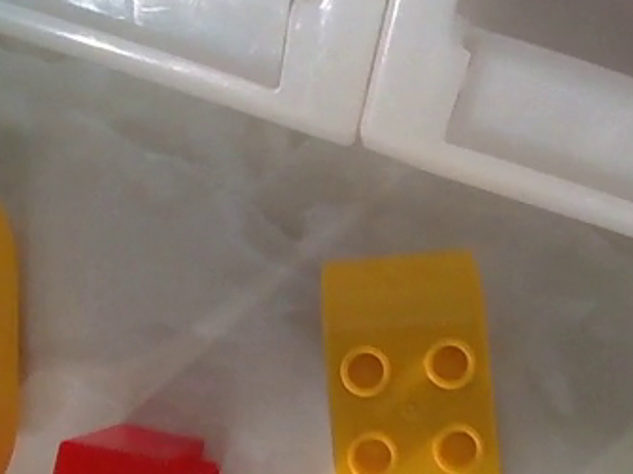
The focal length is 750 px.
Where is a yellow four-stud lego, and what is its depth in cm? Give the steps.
Location: (409, 403)
Opposite edges: (331, 412), (491, 398)
Apparent size = sqrt((491 - 331)**2 + (412 - 398)**2) = 161 px
True size ~ 3.1 cm
Distance = focal length * true size / apparent size = 750 * 3.1 / 161 = 14.4 cm
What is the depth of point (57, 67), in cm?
17.2
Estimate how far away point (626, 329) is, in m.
0.163
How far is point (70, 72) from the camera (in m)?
0.172
